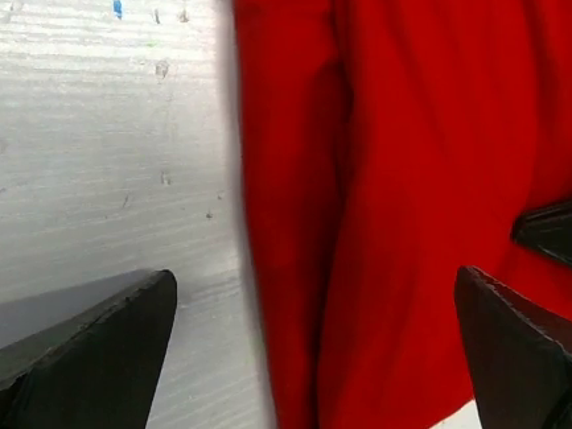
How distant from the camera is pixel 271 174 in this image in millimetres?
165

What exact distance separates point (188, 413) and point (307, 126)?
0.099 m

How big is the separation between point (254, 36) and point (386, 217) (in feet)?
0.246

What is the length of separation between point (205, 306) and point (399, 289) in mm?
70

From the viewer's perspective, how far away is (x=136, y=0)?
0.452ft

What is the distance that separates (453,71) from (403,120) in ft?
0.109

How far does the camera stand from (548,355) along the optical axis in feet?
0.271

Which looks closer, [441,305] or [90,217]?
[90,217]

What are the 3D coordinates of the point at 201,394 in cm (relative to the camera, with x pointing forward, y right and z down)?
(16.9, -2.6, 5.7)

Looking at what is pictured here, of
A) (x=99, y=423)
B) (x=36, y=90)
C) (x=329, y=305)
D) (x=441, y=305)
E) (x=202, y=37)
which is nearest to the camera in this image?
(x=99, y=423)

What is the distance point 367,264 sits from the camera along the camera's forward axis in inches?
7.02

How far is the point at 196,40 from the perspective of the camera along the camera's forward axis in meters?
0.149

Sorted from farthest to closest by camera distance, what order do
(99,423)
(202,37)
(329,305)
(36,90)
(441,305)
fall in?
(441,305) > (329,305) > (202,37) > (36,90) > (99,423)

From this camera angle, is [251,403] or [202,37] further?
[251,403]

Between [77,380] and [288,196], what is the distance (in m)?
0.088

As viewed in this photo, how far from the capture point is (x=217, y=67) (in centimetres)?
15.4

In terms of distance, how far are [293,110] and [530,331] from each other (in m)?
0.100

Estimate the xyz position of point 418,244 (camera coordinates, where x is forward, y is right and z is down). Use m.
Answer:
(0.190, 0.050, 0.011)

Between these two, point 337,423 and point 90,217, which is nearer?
point 90,217

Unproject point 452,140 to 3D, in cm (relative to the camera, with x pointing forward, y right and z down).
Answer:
(19.8, 6.6, -2.9)

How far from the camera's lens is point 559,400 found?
0.079 metres

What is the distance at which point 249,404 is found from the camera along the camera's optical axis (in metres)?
0.181

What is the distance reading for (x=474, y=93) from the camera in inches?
7.95
